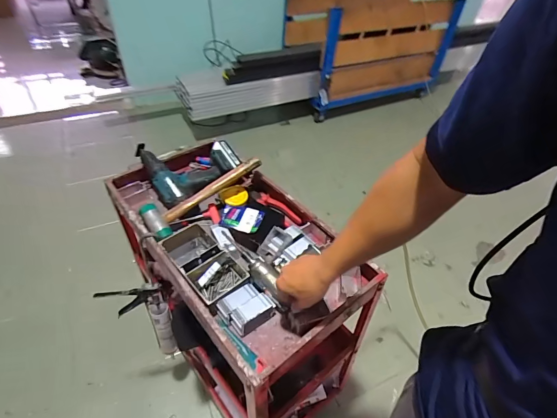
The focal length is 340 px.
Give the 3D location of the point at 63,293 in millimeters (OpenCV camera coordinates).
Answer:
(-855, 334, 1345)

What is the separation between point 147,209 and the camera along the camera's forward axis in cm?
81.5

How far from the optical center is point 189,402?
1.133 meters

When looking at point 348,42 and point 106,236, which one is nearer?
point 106,236

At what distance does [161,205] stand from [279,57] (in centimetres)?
145.7

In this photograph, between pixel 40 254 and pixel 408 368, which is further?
pixel 40 254

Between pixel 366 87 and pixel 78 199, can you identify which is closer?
pixel 78 199

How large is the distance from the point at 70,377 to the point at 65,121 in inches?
66.92

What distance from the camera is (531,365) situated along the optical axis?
26.2cm

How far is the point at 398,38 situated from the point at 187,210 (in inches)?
85.72

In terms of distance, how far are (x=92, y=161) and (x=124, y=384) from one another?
1423 millimetres

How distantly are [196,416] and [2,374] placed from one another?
642 millimetres

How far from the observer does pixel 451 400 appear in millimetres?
379

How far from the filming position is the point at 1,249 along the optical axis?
1477mm

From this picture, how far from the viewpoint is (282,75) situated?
2.114m

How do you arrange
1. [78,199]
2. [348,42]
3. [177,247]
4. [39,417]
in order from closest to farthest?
[177,247]
[39,417]
[78,199]
[348,42]

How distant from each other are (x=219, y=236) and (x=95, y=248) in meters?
1.153

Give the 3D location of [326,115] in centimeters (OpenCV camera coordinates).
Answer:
(34.8, -68.0, 246.8)

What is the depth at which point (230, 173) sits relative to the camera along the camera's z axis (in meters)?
0.866

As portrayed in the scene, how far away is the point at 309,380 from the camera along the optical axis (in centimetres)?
84.5

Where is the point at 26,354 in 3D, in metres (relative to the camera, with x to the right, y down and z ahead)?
(-0.866, 0.498, 1.158)

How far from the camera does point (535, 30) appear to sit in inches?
8.25

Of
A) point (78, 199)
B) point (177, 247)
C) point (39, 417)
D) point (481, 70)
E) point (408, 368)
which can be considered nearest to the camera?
point (481, 70)
